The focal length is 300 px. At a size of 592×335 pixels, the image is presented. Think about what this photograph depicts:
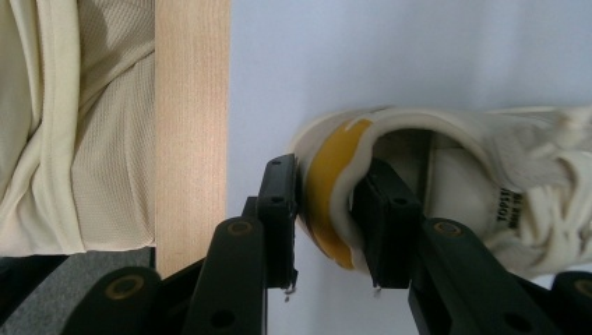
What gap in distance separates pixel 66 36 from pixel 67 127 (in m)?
0.06

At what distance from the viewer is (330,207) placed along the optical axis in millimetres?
90

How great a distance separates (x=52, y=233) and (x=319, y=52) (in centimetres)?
25.8

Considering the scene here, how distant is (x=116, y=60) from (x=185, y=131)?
0.302 ft

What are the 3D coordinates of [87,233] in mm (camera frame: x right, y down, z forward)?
(-166, 53, 239)

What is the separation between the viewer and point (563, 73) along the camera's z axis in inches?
5.67

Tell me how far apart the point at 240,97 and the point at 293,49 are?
3.3cm

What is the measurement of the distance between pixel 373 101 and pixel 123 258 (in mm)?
965

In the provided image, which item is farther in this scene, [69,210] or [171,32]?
[69,210]

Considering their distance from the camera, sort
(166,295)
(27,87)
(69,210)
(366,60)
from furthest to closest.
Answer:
1. (69,210)
2. (27,87)
3. (366,60)
4. (166,295)

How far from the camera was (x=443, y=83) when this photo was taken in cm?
14.4

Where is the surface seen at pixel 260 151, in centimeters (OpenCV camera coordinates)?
(-1.7, -0.8, 14.9)

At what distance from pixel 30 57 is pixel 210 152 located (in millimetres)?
127

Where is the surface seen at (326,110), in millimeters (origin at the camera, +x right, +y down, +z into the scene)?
(15, -27, 146)

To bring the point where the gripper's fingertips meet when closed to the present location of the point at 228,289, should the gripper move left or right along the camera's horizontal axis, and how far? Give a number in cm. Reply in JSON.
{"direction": "left", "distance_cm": 2.1}

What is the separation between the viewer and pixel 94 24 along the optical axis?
0.19 meters

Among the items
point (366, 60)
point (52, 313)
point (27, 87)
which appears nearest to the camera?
point (366, 60)

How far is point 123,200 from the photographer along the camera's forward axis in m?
0.22

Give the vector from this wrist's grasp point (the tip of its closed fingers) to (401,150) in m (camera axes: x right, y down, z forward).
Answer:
(0.035, -0.014, 0.013)

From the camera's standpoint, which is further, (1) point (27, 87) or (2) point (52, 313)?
(2) point (52, 313)

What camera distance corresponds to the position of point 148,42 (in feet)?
0.68

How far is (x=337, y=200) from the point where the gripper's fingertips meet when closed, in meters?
0.02

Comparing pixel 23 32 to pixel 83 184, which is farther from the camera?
pixel 83 184

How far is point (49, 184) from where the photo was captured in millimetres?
209

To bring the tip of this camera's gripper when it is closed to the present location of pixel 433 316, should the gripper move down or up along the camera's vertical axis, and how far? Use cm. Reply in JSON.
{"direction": "down", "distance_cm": 2.6}

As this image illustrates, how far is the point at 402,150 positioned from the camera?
0.12 m

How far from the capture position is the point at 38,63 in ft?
0.61
